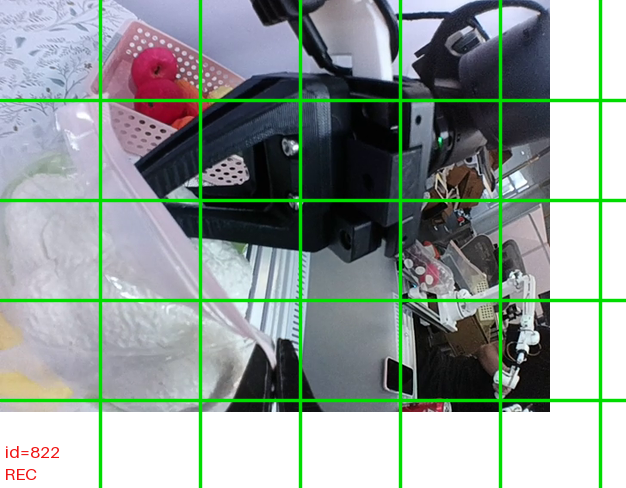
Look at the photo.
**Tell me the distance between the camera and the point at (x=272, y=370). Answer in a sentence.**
Measured from the camera, the point at (x=272, y=370) is 7.5cm away.

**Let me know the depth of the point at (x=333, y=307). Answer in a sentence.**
From the lens, the point at (x=333, y=307) is about 52.5cm away.

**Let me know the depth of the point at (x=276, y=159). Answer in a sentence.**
The distance between the camera and the point at (x=276, y=159) comes out to 10.7cm.

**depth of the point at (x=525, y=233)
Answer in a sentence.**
Seen from the camera, the point at (x=525, y=233) lies at a depth of 302.9cm.

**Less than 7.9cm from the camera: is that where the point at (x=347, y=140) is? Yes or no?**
no

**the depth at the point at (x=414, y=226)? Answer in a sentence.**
Measured from the camera, the point at (x=414, y=226) is 10.4cm away.

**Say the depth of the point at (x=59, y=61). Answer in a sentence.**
The distance from the camera to the point at (x=59, y=61) is 33.4cm.

